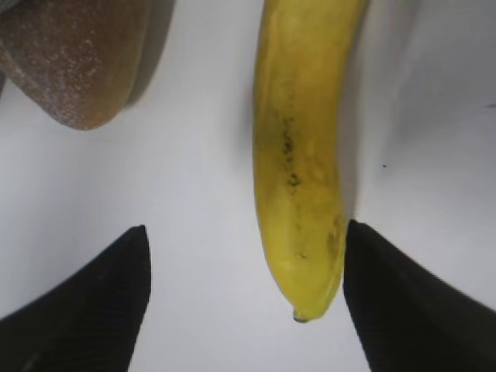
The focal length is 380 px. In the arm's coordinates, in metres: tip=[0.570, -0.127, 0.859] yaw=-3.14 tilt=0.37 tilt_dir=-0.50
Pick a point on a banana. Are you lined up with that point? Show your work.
Banana: pixel (302, 155)
Where the gripper would land: (270, 217)
Gap right in the picture ≈ 0.012 m
Gap up in the picture ≈ 0.026 m
Picture right, in the arm's axes = (cos(yaw), sin(yaw)) = (cos(-3.14), sin(-3.14)) = (-1.000, -0.002)
Picture up, in the arm's axes = (-sin(yaw), cos(yaw)) = (0.002, -1.000)
Move = gap right · picture right + gap up · picture up = 0.012 · (-1.000, -0.002) + 0.026 · (0.002, -1.000) = (-0.012, -0.026) m
New position = tip + move = (0.570, -0.127) + (-0.012, -0.026) = (0.558, -0.153) m
Distance to move = √((-0.012)² + (-0.026)²) = 0.029 m
Lined up (within 0.02 m)? 0.029 ≥ 0.02, so no
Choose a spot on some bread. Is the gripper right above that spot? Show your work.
Bread: pixel (78, 63)
Where the gripper would land: (270, 217)
Gap right in the picture ≈ -0.072 m
Gap up in the picture ≈ 0.058 m
Picture right, in the arm's axes = (cos(yaw), sin(yaw)) = (cos(-3.14), sin(-3.14)) = (-1.000, -0.002)
Picture up, in the arm's axes = (-sin(yaw), cos(yaw)) = (0.002, -1.000)
Move = gap right · picture right + gap up · picture up = -0.072 · (-1.000, -0.002) + 0.058 · (0.002, -1.000) = (0.072, -0.058) m
New position = tip + move = (0.570, -0.127) + (0.072, -0.058) = (0.642, -0.185) m
Distance to move = √(0.072² + (-0.058)²) = 0.092 m
Lined up (within 0.02 m)? 0.092 ≥ 0.02, so no
